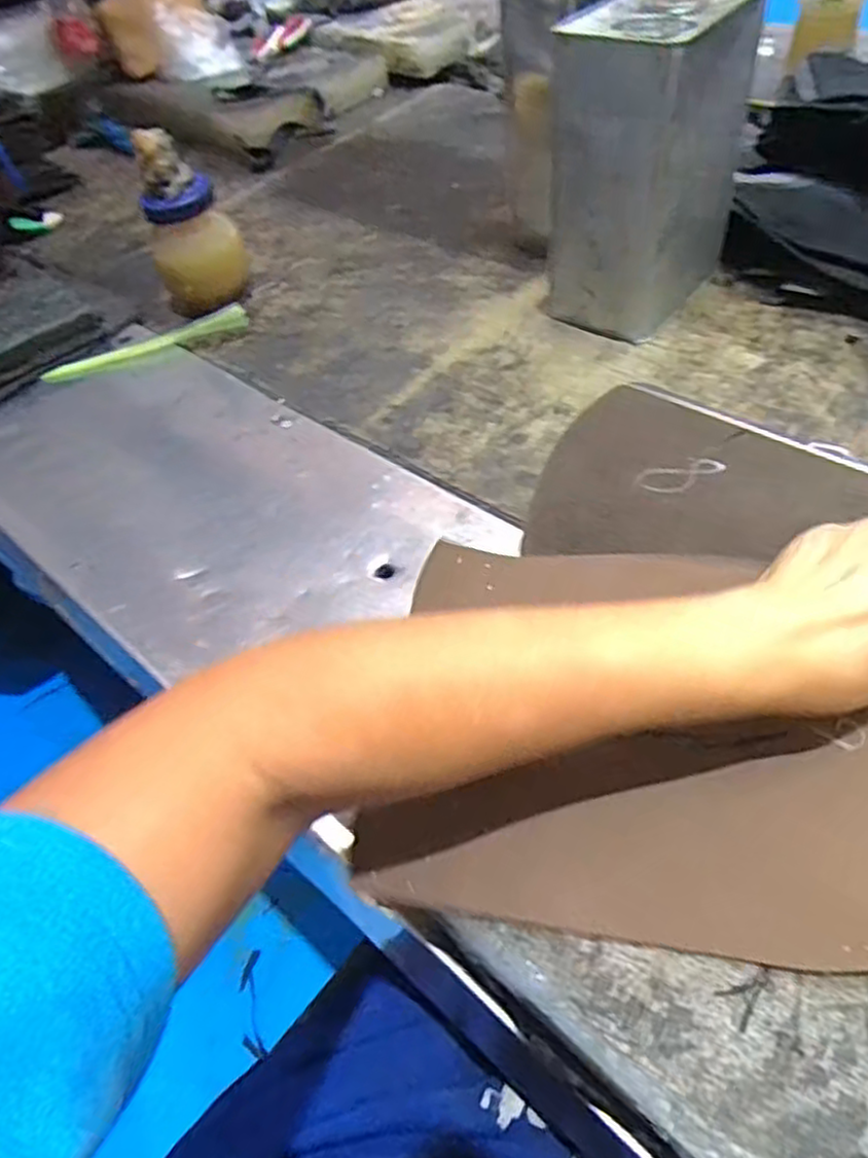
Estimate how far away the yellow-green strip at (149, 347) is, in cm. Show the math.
Edges: (49, 384), (247, 313)
True size ≈ 21.2 cm
Size in the image = sqrt((247 - 49)^2 + (384 - 313)^2) = 210 px
Focal length ≈ 730 px
Distance from the camera = focal length * true size / size in the image = 730 * 21.2 / 210 = 73.7 cm
